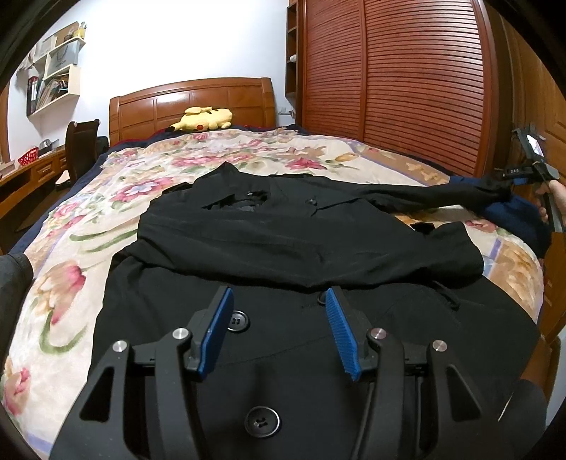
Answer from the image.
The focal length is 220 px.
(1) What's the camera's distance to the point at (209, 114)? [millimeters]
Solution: 1371
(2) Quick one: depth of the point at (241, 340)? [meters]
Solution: 0.16
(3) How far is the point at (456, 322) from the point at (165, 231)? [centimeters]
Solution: 36
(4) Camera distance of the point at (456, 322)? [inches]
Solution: 6
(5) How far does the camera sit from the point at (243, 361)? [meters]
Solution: 0.15
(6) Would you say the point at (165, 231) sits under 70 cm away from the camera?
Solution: yes
